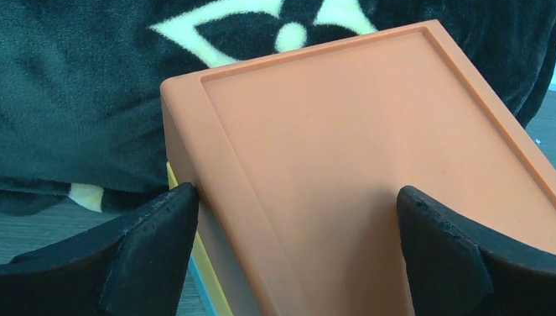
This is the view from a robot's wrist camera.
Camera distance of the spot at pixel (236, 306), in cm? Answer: 14
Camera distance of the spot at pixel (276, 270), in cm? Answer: 12
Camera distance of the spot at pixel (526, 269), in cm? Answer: 6
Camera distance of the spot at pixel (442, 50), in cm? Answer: 19
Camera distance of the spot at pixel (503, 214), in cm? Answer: 15
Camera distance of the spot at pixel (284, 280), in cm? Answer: 12
